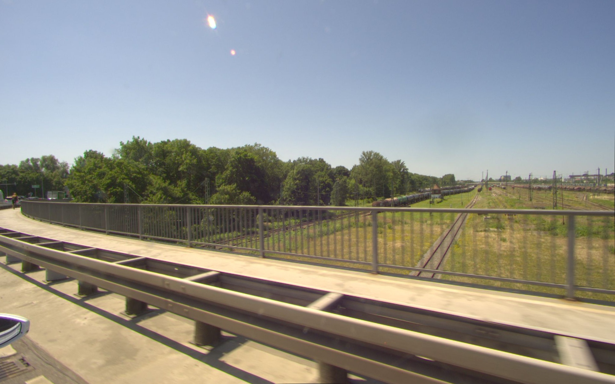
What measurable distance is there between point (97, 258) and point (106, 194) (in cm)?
7041

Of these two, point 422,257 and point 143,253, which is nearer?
point 143,253

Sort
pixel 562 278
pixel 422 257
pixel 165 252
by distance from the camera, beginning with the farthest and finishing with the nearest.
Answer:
pixel 422 257
pixel 562 278
pixel 165 252

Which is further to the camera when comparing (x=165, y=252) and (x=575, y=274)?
(x=575, y=274)

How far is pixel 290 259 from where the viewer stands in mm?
42594

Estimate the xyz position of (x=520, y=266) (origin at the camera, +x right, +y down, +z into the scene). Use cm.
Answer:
(2486, 774, 3673)

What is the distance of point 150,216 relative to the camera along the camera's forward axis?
27.9 ft

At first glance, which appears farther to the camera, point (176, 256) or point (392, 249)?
point (392, 249)

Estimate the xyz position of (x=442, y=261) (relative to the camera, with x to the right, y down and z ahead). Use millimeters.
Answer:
(17575, 8052, 41038)

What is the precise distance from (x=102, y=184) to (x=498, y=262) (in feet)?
233

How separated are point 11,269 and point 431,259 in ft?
143

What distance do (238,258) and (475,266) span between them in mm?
28806

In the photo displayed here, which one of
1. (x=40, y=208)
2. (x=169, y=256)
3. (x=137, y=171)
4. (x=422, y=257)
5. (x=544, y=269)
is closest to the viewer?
(x=169, y=256)

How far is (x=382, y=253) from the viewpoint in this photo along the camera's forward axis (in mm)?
44674

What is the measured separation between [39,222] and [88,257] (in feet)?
48.4

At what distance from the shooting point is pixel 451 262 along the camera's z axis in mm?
39668

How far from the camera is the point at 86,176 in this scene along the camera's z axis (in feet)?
213

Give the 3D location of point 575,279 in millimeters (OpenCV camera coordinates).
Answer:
(26835, 7844, 31486)

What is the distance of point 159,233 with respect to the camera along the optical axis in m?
8.31

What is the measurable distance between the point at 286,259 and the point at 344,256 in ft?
26.7

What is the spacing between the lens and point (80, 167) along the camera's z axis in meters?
68.8

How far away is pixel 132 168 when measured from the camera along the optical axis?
71304 millimetres

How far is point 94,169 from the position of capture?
68639mm
